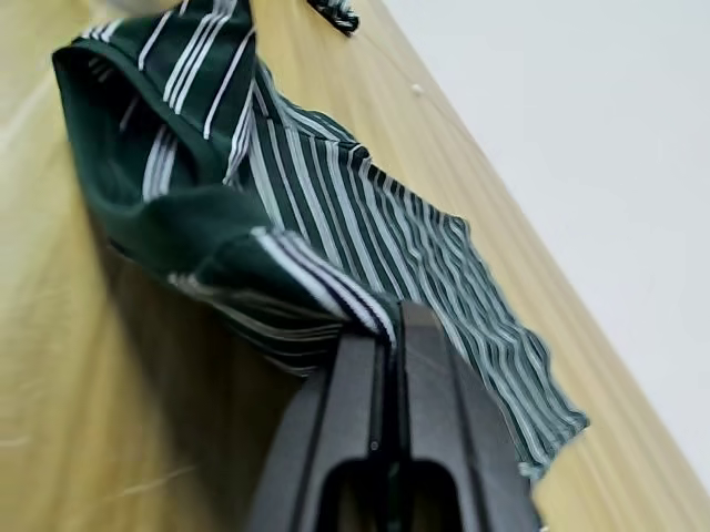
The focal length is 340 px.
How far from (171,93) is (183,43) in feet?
0.111

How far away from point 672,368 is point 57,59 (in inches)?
30.62

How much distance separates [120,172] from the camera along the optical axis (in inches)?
5.40

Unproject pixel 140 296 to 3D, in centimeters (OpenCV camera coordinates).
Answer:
(-8.0, 0.5, 12.4)

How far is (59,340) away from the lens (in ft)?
0.353

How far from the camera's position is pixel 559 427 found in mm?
300

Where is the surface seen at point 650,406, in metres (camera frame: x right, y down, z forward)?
(0.480, 0.201, 0.549)

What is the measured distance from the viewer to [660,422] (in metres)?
0.541

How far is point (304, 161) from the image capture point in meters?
0.234

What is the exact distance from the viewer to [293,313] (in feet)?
0.269

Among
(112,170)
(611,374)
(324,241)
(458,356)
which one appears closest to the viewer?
(458,356)

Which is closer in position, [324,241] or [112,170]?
[112,170]

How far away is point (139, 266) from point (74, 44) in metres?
0.105

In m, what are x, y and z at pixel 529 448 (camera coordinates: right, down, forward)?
(0.128, 0.123, 0.252)

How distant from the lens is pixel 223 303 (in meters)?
0.091

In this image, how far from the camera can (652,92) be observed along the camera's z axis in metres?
0.588

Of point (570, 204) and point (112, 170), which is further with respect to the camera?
point (570, 204)

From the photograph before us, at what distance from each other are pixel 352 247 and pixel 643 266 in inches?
23.29

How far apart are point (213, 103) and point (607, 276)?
0.677 metres

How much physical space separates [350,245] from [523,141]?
688mm

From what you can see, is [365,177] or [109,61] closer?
[109,61]

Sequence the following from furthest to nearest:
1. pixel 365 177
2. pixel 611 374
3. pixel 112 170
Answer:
pixel 611 374
pixel 365 177
pixel 112 170

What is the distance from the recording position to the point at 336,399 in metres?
0.063
